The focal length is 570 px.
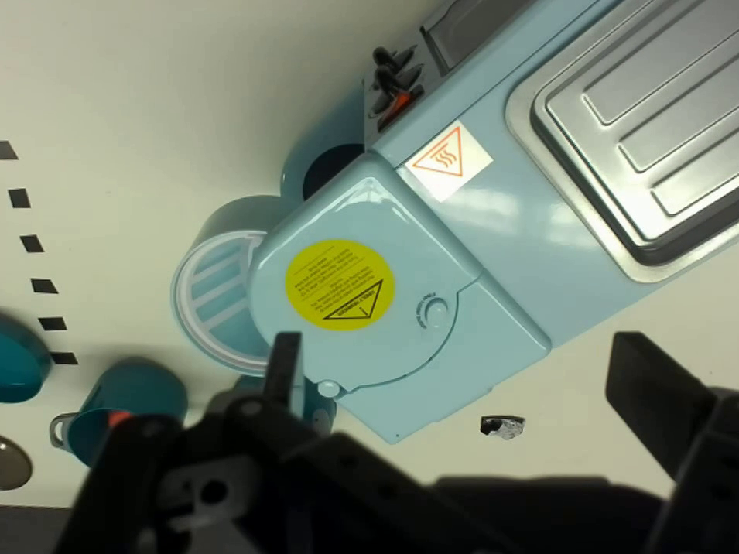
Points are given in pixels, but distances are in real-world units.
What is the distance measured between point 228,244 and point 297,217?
0.07 m

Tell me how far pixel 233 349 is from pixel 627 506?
331mm

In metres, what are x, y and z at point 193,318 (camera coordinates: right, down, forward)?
(-0.119, 0.028, 0.379)

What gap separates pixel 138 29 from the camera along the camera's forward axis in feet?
1.48

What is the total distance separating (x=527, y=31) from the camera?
267 mm

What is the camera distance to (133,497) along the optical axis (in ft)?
0.29

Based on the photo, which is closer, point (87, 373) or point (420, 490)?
point (420, 490)

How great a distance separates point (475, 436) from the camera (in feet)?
2.27

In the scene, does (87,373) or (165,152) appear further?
(87,373)

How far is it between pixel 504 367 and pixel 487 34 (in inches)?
7.97

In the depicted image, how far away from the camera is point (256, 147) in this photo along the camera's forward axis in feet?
1.66

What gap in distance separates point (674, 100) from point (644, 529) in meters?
0.26

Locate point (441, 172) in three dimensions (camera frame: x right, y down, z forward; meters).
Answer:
(0.038, -0.056, 0.304)

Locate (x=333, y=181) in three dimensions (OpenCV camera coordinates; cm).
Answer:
(-2.0, -5.2, 31.0)

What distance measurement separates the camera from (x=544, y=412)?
26.31 inches

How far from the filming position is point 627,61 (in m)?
0.28

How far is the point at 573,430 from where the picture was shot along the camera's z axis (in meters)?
0.69

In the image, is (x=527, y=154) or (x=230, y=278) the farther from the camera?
(x=230, y=278)

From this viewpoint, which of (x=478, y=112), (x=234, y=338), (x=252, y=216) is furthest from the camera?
(x=234, y=338)

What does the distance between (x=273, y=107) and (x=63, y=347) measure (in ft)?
1.25

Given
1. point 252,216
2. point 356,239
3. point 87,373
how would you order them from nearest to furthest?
point 356,239 → point 252,216 → point 87,373

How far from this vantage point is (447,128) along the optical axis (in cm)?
29.2

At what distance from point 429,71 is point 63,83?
13.31 inches
